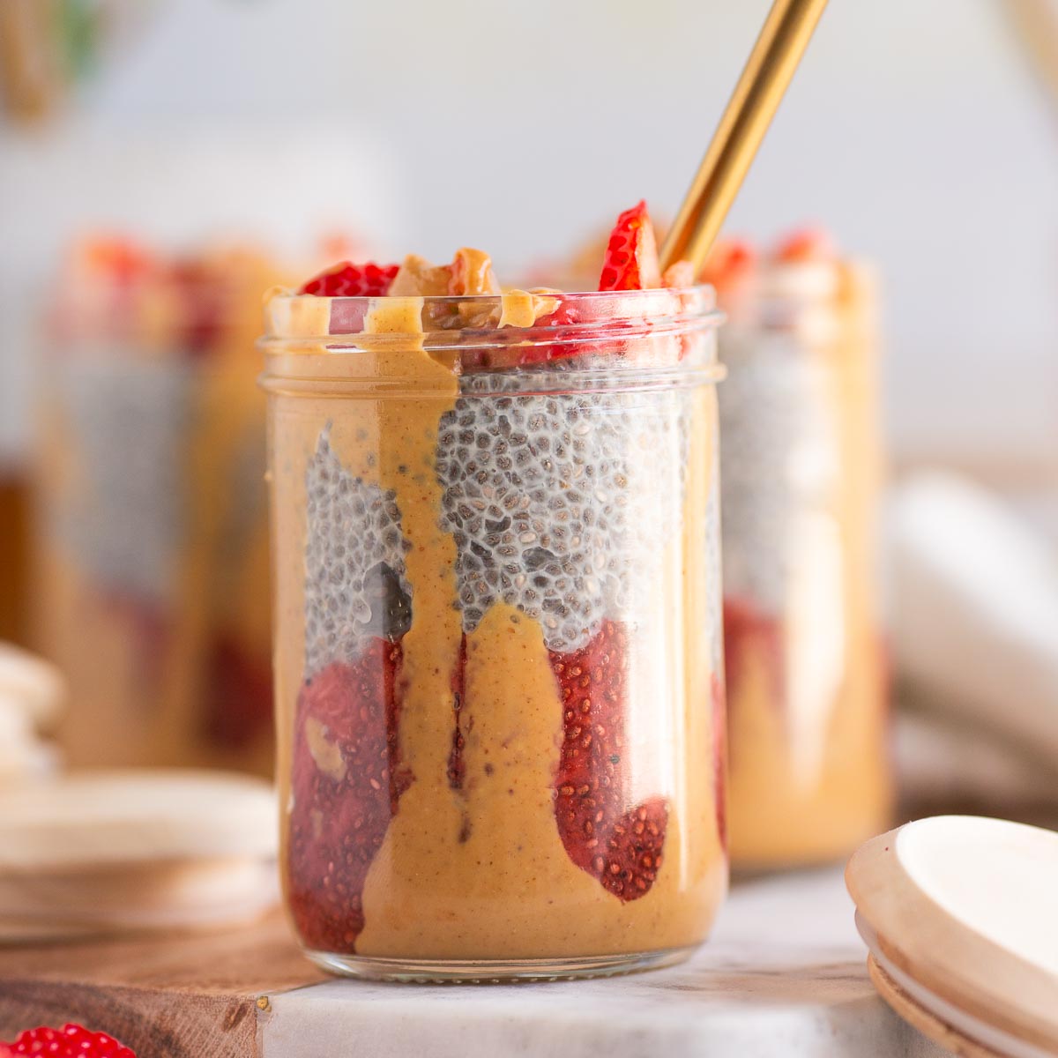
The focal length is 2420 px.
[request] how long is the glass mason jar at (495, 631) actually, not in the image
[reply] 11.5 cm
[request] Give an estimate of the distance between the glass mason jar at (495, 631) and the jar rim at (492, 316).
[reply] 5.3 cm
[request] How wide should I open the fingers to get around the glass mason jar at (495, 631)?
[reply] 7.4 cm
